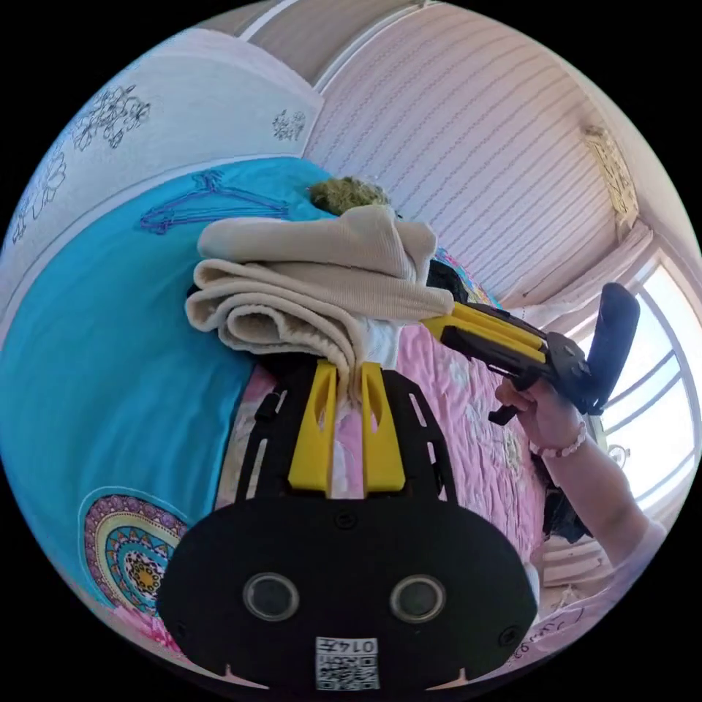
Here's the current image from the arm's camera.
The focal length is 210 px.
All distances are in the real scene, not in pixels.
Question: The spot at pixel <433, 398> from the spot at pixel <377, 483>, distance?
Answer: 396 mm

Question: Looking at this photo, what's the depth of the spot at pixel <462, 409>?
Answer: 462 mm

Question: Can you tell if the spot at pixel <340, 529> is closer to the camera than the spot at pixel <433, 398>?
Answer: yep

